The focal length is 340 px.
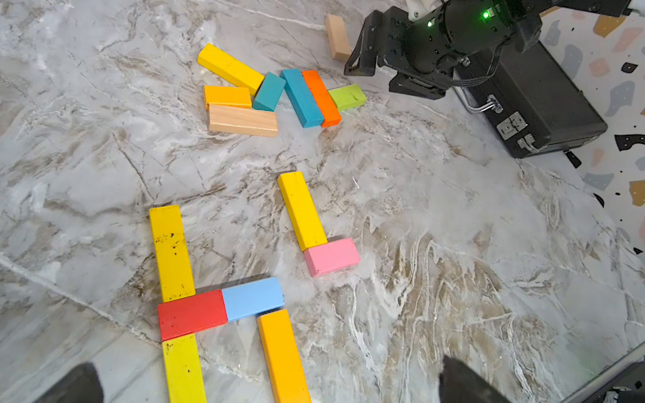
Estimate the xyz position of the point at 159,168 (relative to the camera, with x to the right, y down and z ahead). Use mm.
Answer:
(-183, -34, 358)

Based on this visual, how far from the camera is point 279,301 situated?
1.133 ft

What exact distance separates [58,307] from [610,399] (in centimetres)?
62.2

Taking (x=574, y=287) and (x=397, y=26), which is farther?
(x=574, y=287)

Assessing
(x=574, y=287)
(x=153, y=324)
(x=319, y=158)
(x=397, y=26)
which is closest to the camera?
(x=153, y=324)

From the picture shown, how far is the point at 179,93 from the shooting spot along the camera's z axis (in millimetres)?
409

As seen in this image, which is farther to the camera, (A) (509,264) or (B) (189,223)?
(A) (509,264)

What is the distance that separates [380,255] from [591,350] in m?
0.319

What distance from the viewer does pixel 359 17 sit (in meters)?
0.655

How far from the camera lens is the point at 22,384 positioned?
0.239 metres

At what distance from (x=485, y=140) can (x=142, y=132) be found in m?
0.555

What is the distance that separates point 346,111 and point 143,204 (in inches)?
12.60

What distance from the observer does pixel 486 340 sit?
45.6cm

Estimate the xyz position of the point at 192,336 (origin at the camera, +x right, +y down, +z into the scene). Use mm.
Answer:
(-118, 113, 296)

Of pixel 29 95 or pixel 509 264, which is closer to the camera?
pixel 29 95

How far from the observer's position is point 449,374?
0.097 meters

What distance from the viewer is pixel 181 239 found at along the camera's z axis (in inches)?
12.80

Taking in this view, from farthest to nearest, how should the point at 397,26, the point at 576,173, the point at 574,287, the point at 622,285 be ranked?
the point at 576,173 > the point at 622,285 > the point at 574,287 > the point at 397,26

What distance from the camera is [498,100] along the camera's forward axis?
25.29 inches

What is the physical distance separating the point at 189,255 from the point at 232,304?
0.065 metres

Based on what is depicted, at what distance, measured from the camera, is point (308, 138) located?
1.546 feet

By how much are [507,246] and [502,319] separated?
0.108 m

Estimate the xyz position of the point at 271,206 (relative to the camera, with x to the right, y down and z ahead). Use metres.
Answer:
(-0.063, 0.006, 0.402)
